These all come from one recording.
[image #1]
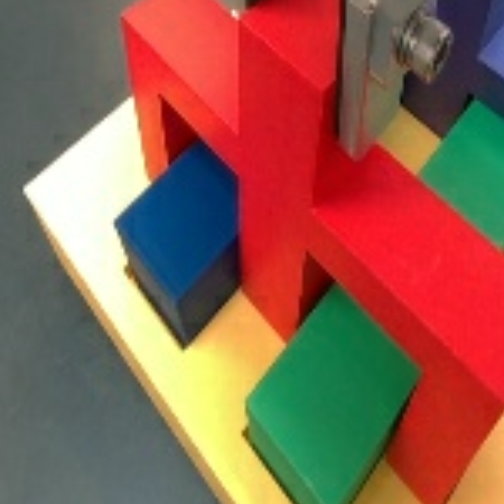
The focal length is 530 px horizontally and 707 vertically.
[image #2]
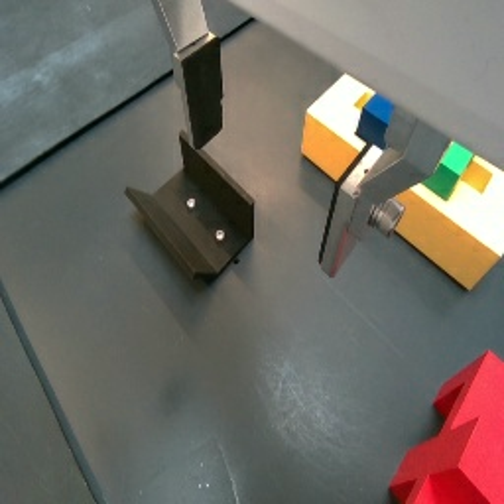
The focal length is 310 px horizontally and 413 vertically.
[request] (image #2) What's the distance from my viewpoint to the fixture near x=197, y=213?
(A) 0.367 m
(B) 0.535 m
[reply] A
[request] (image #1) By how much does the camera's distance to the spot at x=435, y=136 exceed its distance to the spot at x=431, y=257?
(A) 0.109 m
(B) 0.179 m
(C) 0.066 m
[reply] A
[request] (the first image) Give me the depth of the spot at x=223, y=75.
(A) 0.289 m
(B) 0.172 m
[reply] B
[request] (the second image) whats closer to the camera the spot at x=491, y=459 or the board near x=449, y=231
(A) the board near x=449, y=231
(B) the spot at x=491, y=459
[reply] B
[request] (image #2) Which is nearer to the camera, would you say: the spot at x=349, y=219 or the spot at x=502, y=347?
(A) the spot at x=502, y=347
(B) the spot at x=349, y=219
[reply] B
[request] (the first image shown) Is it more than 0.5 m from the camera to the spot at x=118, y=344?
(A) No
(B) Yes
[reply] A
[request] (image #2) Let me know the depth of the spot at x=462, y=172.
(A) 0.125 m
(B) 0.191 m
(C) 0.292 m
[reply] C
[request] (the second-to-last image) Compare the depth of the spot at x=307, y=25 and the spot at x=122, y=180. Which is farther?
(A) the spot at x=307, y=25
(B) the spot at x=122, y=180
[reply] B
